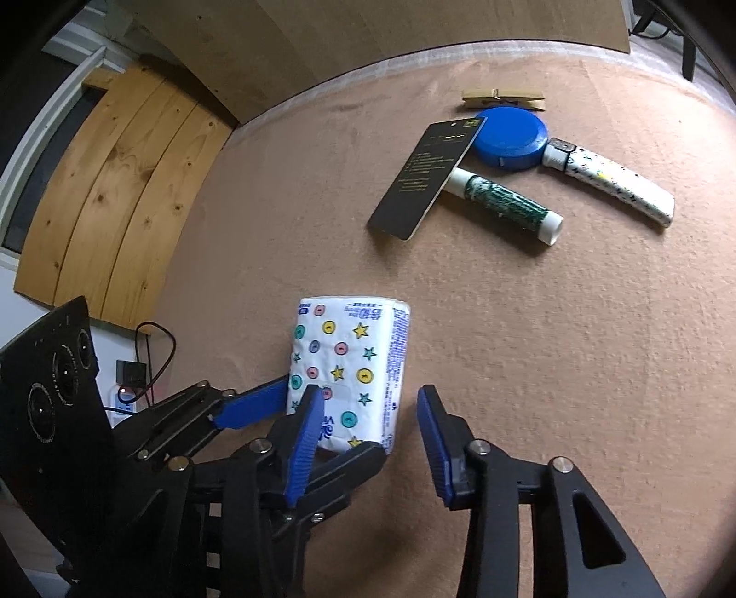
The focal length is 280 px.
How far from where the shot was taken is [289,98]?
30.4 centimetres

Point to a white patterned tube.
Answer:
[612,184]

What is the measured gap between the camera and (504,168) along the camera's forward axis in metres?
0.133

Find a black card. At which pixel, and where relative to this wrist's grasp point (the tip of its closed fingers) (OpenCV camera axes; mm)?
[427, 174], offset (32, -118, 15)

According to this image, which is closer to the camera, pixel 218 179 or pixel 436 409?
pixel 436 409

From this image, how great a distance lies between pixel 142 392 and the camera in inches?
11.06

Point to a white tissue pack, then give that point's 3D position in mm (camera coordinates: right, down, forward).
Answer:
(353, 354), at (-7, 16, 122)

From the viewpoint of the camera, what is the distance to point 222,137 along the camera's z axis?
0.368 meters

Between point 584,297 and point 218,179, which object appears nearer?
point 584,297

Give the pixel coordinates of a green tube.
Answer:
(505,204)

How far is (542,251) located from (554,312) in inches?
1.20

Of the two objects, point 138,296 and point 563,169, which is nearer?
point 563,169

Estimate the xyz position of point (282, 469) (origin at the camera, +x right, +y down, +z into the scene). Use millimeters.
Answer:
(-25, 43, 70)

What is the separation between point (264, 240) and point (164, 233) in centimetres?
25.3

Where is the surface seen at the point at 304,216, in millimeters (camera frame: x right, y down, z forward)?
(-50, -78, 204)

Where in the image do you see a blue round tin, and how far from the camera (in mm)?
(510, 137), 122 mm

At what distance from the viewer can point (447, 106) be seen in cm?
16.4

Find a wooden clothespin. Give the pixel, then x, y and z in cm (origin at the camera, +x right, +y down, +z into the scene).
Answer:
(504,99), at (9.1, -14.8, 13.3)

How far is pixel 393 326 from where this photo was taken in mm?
121

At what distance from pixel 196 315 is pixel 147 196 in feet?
0.786

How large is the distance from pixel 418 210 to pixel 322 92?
266 mm

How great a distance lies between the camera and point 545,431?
9.9 cm

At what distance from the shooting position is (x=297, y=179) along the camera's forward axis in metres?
0.223
